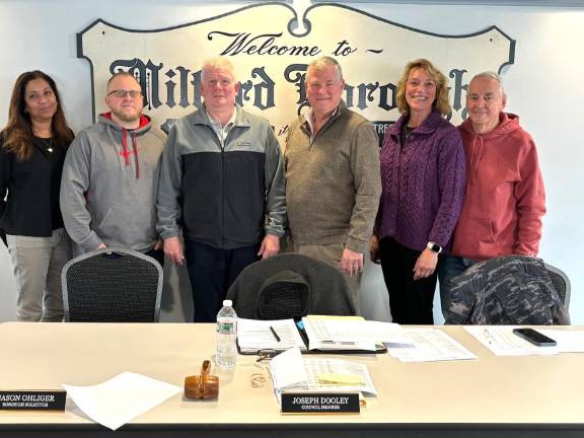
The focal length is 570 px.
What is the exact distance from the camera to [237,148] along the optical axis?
293 centimetres

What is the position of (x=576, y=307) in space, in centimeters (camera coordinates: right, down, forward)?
(186, 58, 376)

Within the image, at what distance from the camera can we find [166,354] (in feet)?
5.92

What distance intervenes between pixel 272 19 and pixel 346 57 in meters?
0.48

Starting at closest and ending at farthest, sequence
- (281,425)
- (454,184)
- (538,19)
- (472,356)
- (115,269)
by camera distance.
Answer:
(281,425) → (472,356) → (115,269) → (454,184) → (538,19)

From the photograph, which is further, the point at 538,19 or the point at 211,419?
the point at 538,19

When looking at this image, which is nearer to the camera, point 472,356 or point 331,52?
point 472,356

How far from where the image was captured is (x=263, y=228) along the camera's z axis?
306 cm

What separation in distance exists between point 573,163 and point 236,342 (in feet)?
8.81

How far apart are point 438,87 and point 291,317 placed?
5.14 ft

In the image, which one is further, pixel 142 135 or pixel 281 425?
pixel 142 135

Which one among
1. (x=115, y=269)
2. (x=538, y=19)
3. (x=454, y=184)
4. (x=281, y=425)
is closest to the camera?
(x=281, y=425)

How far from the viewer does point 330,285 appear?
2.27 m

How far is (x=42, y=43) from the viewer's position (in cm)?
320

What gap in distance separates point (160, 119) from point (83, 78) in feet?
1.57

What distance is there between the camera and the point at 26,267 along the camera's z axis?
3.00 meters

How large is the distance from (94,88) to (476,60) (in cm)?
223

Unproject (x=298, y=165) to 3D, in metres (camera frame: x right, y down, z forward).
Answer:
(0.03, -0.28, 2.99)

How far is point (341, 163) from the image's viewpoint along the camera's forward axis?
2.91 meters

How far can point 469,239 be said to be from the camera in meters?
2.93

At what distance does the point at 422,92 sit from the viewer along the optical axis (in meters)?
3.04

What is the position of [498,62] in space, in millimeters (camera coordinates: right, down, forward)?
(1229, -933, 3420)

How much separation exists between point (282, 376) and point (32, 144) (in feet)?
6.78
